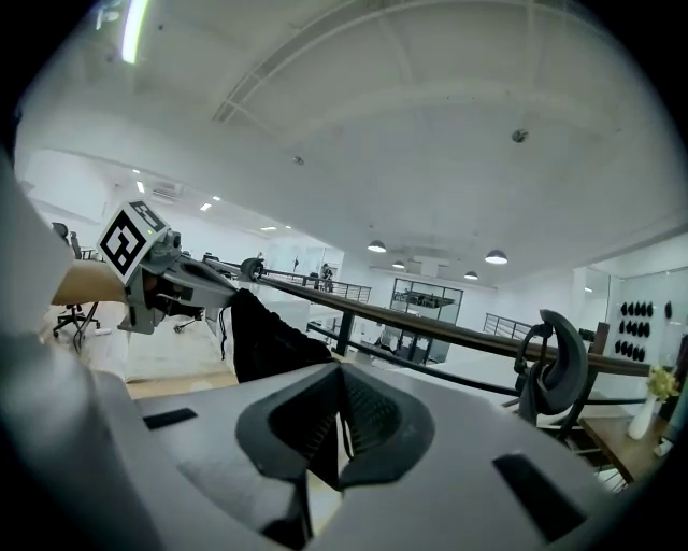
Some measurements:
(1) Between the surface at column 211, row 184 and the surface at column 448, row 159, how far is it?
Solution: About 4.19 metres.
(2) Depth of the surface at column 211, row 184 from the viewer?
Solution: About 2.20 metres.
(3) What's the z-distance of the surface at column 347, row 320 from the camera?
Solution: About 0.90 metres.
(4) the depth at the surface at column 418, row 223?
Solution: About 4.12 metres.
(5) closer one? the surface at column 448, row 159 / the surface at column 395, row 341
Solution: The surface at column 448, row 159.
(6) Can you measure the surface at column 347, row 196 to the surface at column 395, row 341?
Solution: About 6.02 metres.
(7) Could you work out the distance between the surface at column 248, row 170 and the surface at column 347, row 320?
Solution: About 3.15 metres.
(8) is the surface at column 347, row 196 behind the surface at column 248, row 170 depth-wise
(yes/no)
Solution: Yes.
